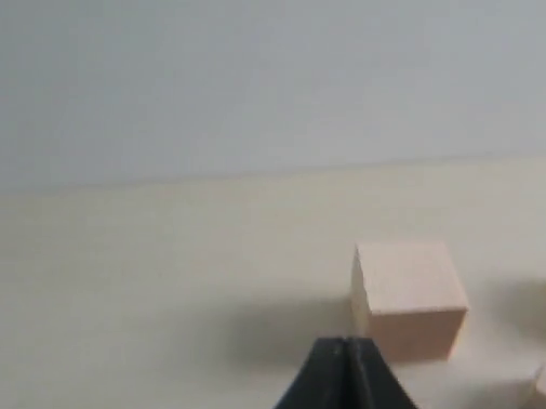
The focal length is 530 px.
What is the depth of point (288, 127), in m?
0.613
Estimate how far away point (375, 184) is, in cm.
65.1
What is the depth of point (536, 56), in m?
0.621
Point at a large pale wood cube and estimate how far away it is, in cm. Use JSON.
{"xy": [409, 303], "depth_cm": 41.2}
